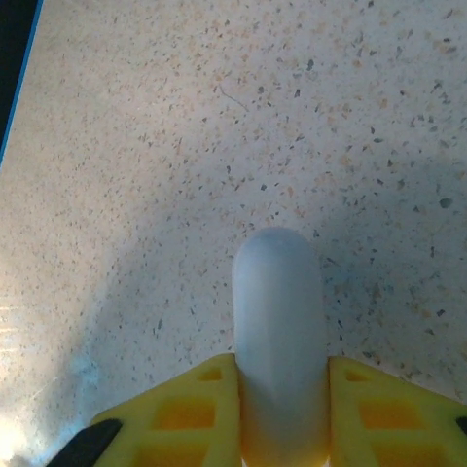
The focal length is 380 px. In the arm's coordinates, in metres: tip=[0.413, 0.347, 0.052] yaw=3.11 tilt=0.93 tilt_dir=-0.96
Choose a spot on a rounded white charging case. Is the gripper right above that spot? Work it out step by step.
Rounded white charging case: at (278, 292)
Going straight down, the gripper lands at: (287, 378)
Gap right in the image: about 0.007 m (measured parallel to the ground, though from here the point appears left of the landing spot)
Gap up in the image: about 0.020 m
Image right, in the arm's axes = (cos(yaw), sin(yaw)) = (cos(3.11), sin(3.11)) = (-1.000, 0.032)
Image up, in the arm's axes = (-sin(yaw), cos(yaw)) = (-0.032, -1.000)
Move = gap right * image right + gap up * image up = 0.007 * (-1.000, 0.032) + 0.020 * (-0.032, -1.000) = (-0.008, -0.020) m
Target = tip + move = (0.413, 0.347) + (-0.008, -0.020) = (0.405, 0.327) m
Length of the move = sqrt((-0.008)^2 + (-0.020)^2) = 0.022 m
Lined up (within 0.02 m)? 0.022 >= 0.02, so no
